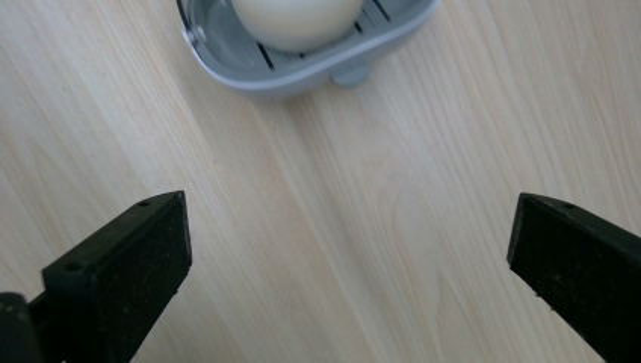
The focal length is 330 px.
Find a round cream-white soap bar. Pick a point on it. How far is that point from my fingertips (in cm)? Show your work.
Where the fingertips would meet: at (345, 200), depth ≈ 11.2 cm
Round cream-white soap bar: at (295, 26), depth ≈ 14.9 cm
Ahead = object depth − fingertip depth = 14.9 − 11.2 = 3.7 cm
Right of the fingertips ≈ -2.0 cm
Down from the fingertips ≈ -7.7 cm
Distance = √(ahead² + right² + down²) = √(3.7² + (-2.0)² + (-7.7)²) = 8.8 cm
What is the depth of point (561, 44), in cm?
23.7
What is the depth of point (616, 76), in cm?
24.8
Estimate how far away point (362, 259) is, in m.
0.23
